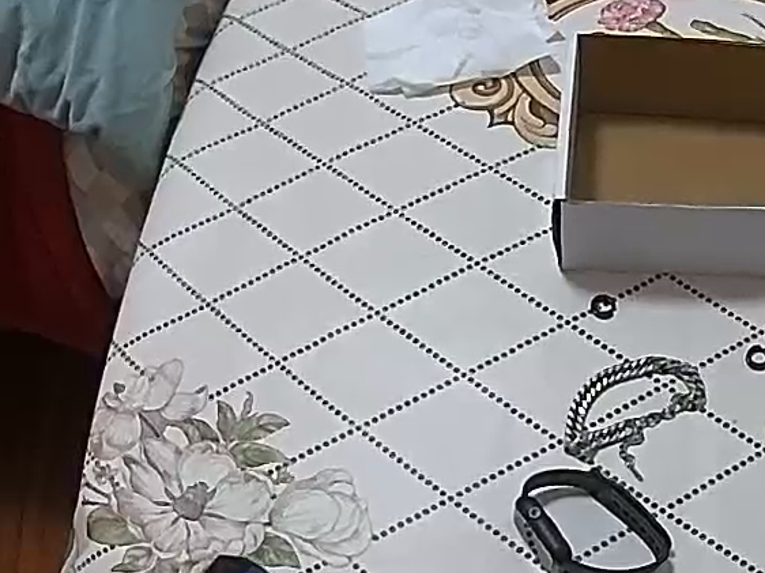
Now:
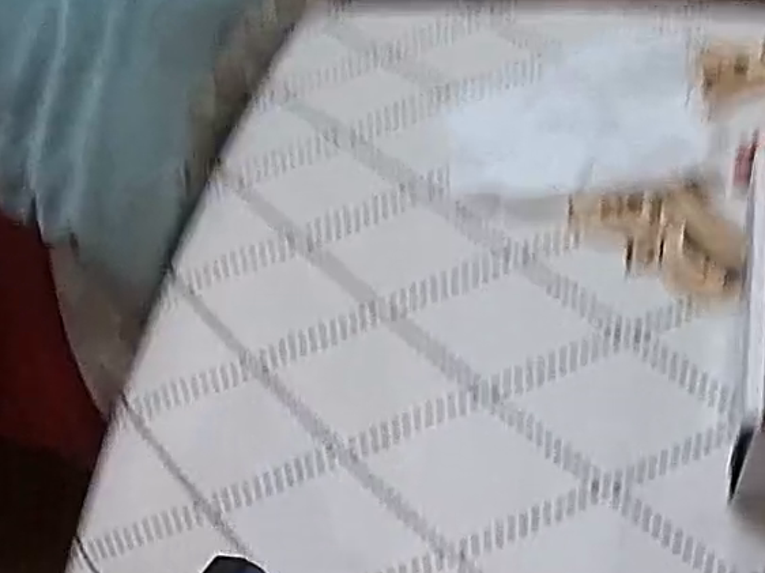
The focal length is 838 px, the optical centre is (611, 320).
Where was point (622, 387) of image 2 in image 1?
[488, 200]
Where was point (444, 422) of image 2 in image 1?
[369, 231]
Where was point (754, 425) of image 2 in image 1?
[561, 204]
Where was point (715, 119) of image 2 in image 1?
[555, 19]
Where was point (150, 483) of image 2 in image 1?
[165, 293]
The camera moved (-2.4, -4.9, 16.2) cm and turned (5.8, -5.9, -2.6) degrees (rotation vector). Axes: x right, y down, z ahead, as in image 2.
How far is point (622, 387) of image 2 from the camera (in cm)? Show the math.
In image 1: (488, 200)
Lens distortion: small
With the camera's turn undone = (488, 200) rotated by (-5.8, 5.9, 2.6) degrees = (579, 283)
Shift in y = 283 - 387 = -104 px
Pixels from centre = 283 - 320 = -37 px
Depth = (focal length × move down - pixels from centre × move ahead) / shift = (838 × (-4.9) - (-37) × 16.2) / (-104) = (-4106.2 - (-599.4)) / (-104) = -3506.8 / (-104) = 33.7 cm
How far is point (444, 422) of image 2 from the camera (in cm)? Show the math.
In image 1: (369, 231)
Lens distortion: too large to triangulate
Estimated depth ≈ 32.2 cm
